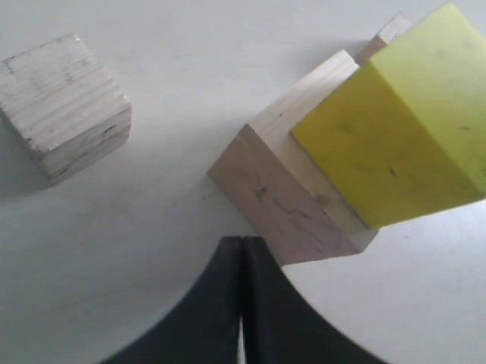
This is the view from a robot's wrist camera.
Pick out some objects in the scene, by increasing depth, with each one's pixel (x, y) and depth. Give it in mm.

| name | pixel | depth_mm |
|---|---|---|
| yellow block | [404, 137] | 129 |
| wooden block | [65, 108] | 178 |
| wooden block | [263, 171] | 189 |
| wooden block | [399, 24] | 293 |

